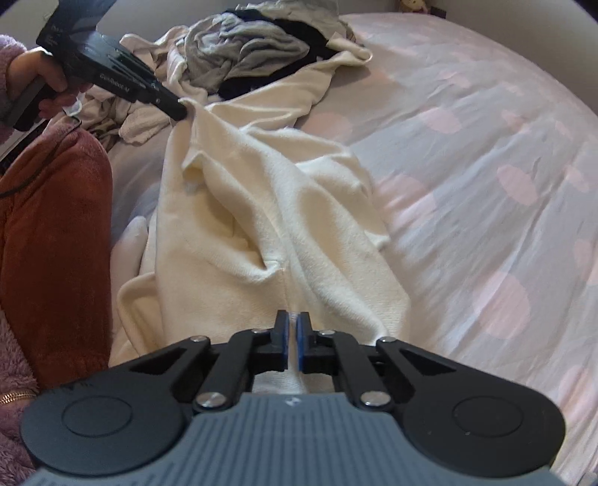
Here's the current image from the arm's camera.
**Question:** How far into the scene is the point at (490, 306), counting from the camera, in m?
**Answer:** 0.210m

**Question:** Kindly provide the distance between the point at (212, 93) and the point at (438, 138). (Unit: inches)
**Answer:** 14.2in

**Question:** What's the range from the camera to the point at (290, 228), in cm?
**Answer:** 18.3cm

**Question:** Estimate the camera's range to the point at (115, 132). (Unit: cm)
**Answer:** 38.6cm

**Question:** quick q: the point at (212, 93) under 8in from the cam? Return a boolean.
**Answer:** false

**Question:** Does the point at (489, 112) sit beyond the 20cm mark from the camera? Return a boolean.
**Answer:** true

